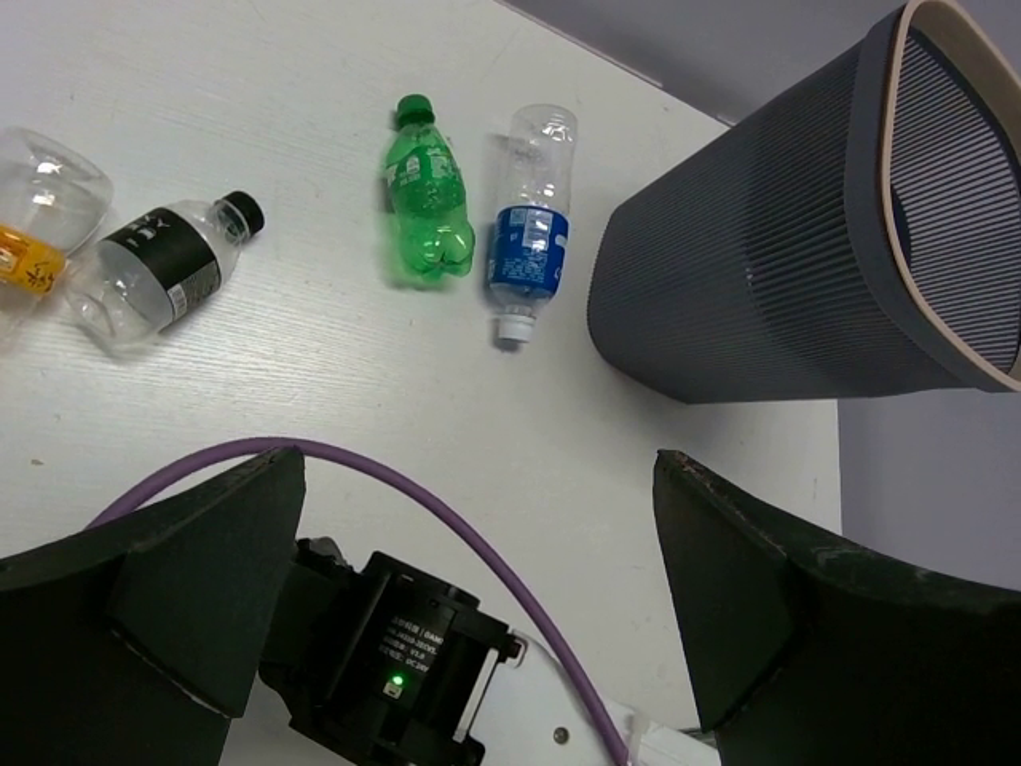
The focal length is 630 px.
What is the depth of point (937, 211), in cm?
56.4
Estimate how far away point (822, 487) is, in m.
0.785
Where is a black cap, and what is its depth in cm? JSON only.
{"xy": [246, 206], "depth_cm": 44.3}
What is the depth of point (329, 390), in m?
0.487
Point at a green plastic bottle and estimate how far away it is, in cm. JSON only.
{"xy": [423, 174], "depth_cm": 49.2}
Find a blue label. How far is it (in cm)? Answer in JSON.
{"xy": [530, 243], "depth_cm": 53.4}
